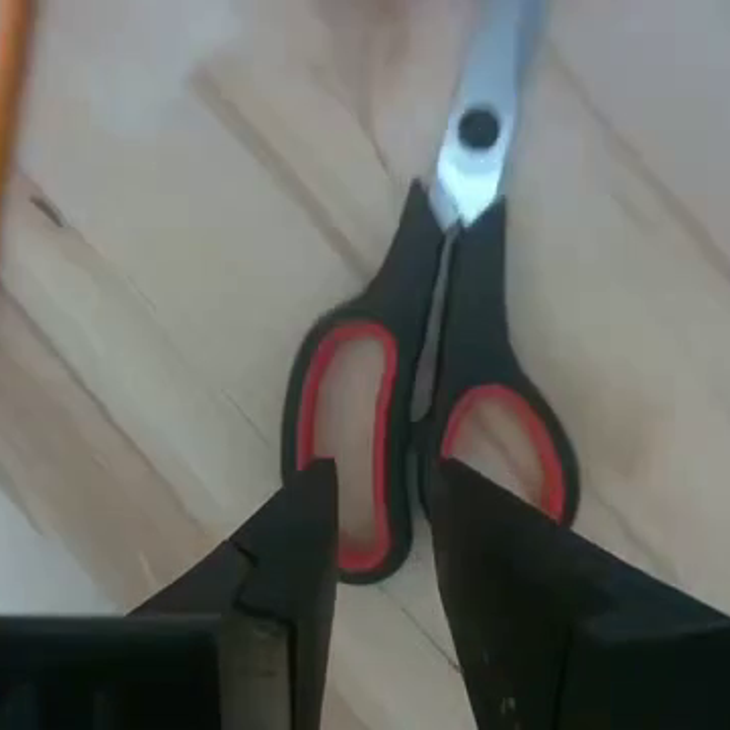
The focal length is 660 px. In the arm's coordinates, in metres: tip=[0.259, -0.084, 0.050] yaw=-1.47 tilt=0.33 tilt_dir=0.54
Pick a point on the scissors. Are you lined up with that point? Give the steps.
Scissors: pixel (430, 386)
Where the gripper would land: (398, 429)
Gap right in the image ~ 0.008 m
Gap up in the image ~ 0.010 m
Image right, in the arm's axes = (cos(yaw), sin(yaw)) = (cos(-1.47), sin(-1.47)) = (0.101, -0.995)
Image up, in the arm's axes = (-sin(yaw), cos(yaw)) = (0.995, 0.101)
Move = gap right * image right + gap up * image up = 0.008 * (0.101, -0.995) + 0.010 * (0.995, 0.101) = (0.011, -0.007) m
New position = tip + move = (0.259, -0.084) + (0.011, -0.007) = (0.270, -0.091) m
Distance to move = sqrt(0.011**2 + (-0.007)**2) = 0.013 m
Lined up (within 0.02 m)? 0.013 < 0.02, so yes
